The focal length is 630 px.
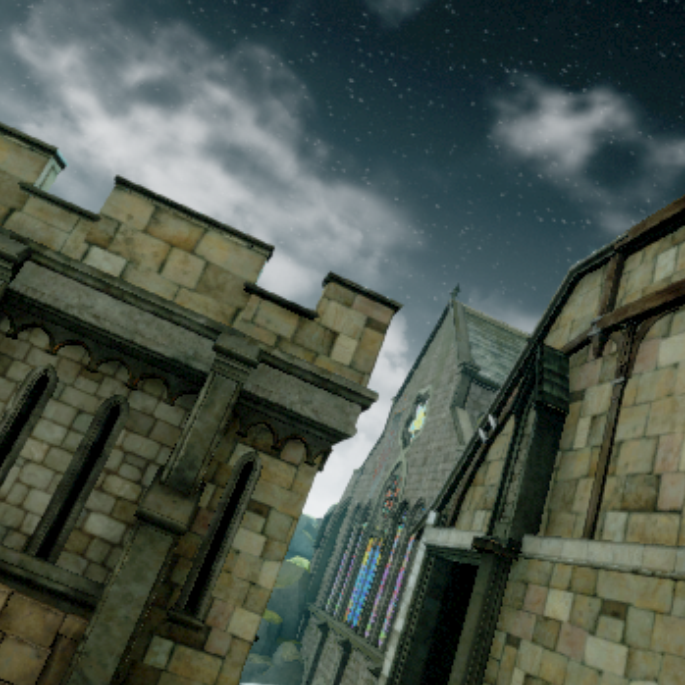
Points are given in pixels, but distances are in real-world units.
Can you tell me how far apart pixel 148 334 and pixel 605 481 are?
732 cm

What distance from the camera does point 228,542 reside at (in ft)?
28.3

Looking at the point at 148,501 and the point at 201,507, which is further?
the point at 201,507

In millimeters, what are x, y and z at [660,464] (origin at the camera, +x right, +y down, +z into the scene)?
(4445, 1685, 9044)

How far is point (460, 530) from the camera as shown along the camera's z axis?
13666mm

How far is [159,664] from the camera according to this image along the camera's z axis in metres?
8.11

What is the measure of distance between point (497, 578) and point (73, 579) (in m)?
6.89

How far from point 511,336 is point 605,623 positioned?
3302cm

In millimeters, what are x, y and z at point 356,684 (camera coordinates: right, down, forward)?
(559, 15175, 28925)

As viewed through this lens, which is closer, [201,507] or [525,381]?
[201,507]

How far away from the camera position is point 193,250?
9340 millimetres

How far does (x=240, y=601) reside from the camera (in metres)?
8.54

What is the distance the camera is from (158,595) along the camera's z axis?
27.3ft

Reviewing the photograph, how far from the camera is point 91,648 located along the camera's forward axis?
752 cm

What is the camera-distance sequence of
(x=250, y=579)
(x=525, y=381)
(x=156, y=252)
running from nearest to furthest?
(x=250, y=579)
(x=156, y=252)
(x=525, y=381)

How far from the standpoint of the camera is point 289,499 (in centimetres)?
901

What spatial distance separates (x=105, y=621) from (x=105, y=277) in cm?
441

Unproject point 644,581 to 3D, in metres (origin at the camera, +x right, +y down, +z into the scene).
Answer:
(3.71, 2.93, 8.01)

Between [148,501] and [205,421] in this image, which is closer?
[148,501]

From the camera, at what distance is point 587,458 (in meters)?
10.8

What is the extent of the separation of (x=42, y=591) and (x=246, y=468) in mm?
4634

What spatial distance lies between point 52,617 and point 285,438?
11.9 ft

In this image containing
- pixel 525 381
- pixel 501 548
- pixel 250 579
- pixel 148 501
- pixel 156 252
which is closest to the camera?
pixel 148 501
